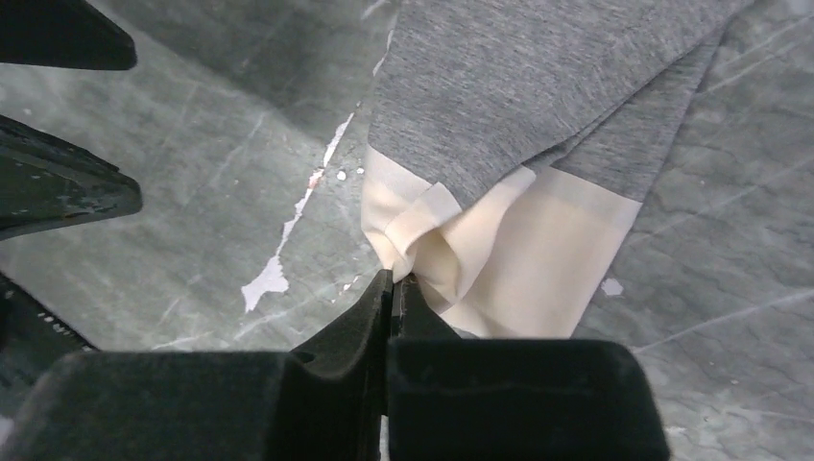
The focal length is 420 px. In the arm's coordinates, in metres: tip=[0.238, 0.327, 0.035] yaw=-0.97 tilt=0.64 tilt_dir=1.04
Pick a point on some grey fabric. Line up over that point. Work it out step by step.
Grey fabric: pixel (507, 74)
Going straight down, the gripper lands at: (418, 257)
Error right in the image ≈ 0.033 m
Error up in the image ≈ 0.069 m
Image right, in the arm's axes = (cos(yaw), sin(yaw)) = (cos(-0.97), sin(-0.97)) = (0.565, -0.825)
Image up, in the arm's axes = (-sin(yaw), cos(yaw)) = (0.825, 0.565)
Move = error right * image right + error up * image up = 0.033 * (0.565, -0.825) + 0.069 * (0.825, 0.565) = (0.076, 0.012) m
New position = tip + move = (0.238, 0.327) + (0.076, 0.012) = (0.314, 0.339) m
Distance to move = sqrt(0.076^2 + 0.012^2) = 0.077 m
Lined up before the move (within 0.02 m)? 0.077 >= 0.02, so no
